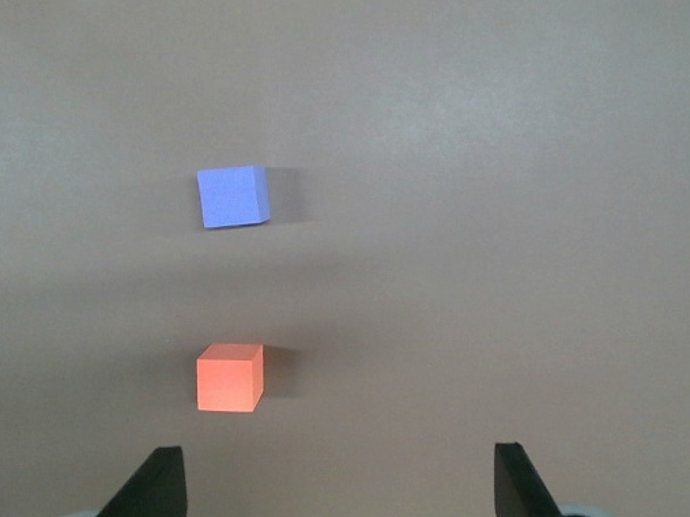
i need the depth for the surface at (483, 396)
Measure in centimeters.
Looks like 63.8 centimeters.
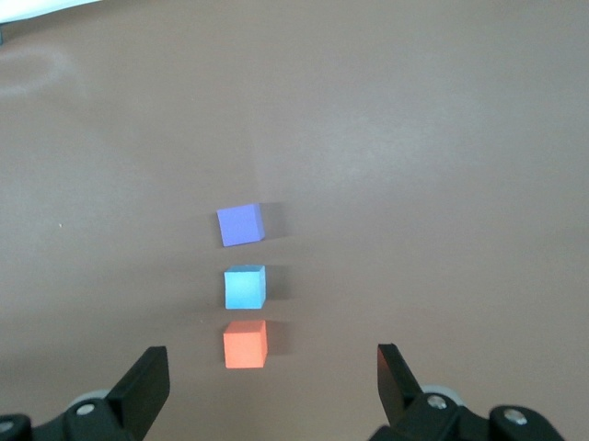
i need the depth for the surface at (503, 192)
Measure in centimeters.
Looks like 59.8 centimeters.
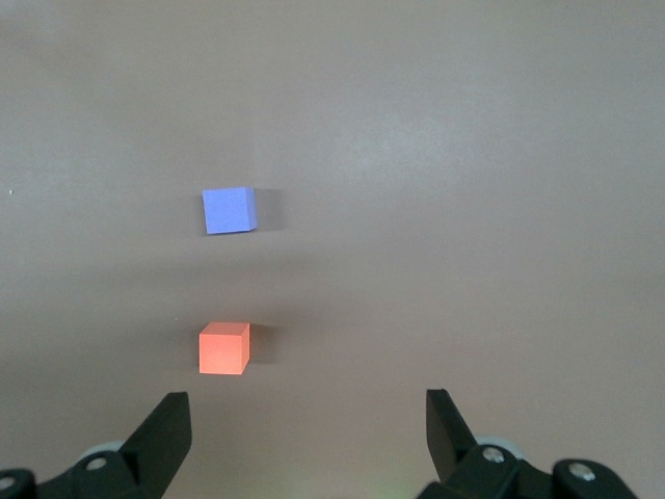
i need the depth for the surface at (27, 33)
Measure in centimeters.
Looks like 57.2 centimeters.
